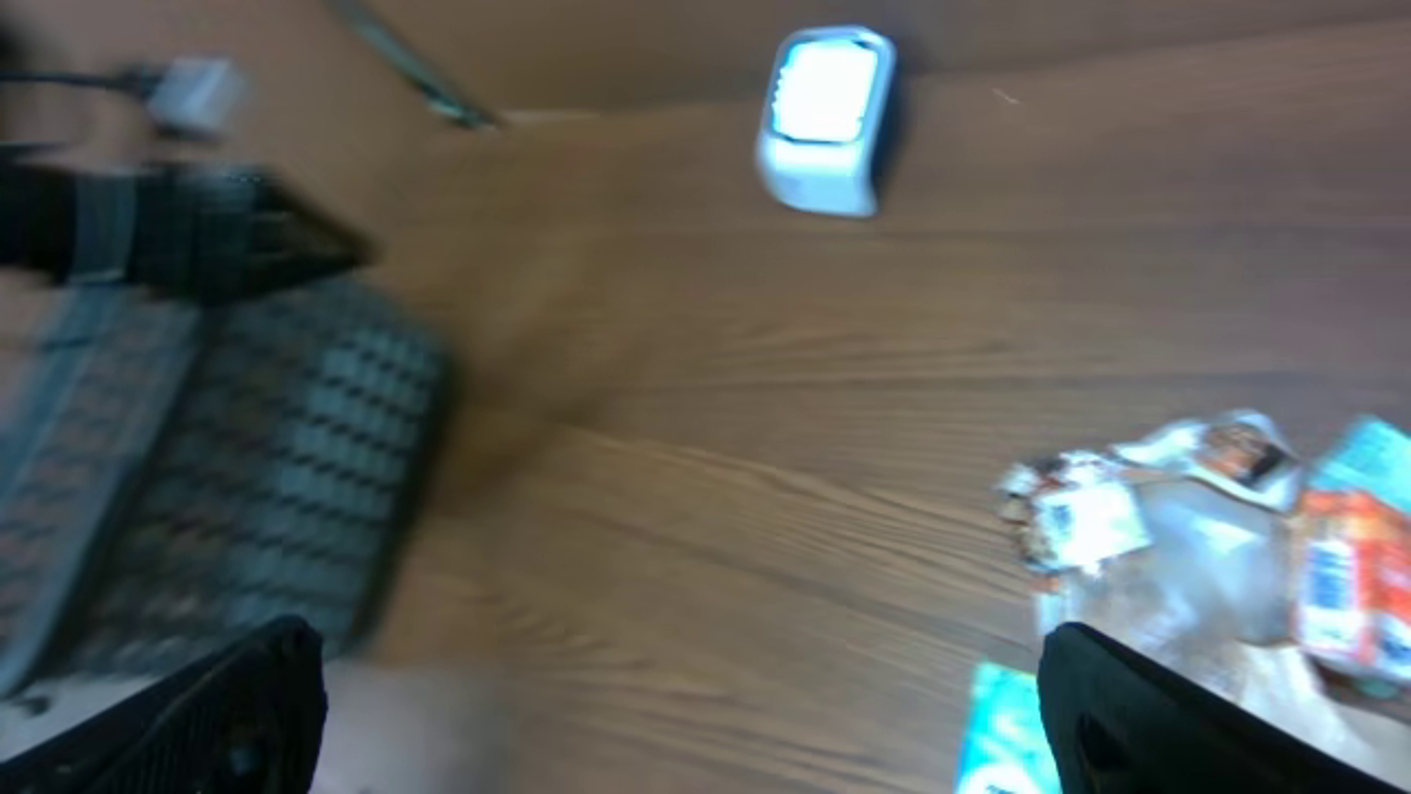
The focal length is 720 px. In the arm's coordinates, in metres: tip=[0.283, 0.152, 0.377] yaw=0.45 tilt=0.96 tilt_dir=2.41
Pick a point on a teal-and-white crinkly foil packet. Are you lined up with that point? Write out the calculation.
Teal-and-white crinkly foil packet: at (1006, 757)
Spot straight below the gripper: (1021, 709)
Offset right in the image: about -0.010 m
Offset up in the image: about -0.024 m
Image right, in the arm's axes = (cos(yaw), sin(yaw)) = (cos(0.45), sin(0.45)) = (0.900, 0.435)
Image up, in the arm's axes = (-sin(yaw), cos(yaw)) = (-0.435, 0.900)
Move = offset right * image right + offset up * image up = -0.010 * (0.900, 0.435) + (-0.024) * (-0.435, 0.900) = (0.001, -0.026) m
Target = tip + move = (0.283, 0.152) + (0.001, -0.026) = (0.284, 0.126) m
Length of the move = sqrt(0.001^2 + (-0.026)^2) = 0.026 m
Lined up (within 0.02 m)? 0.026 >= 0.02, so no
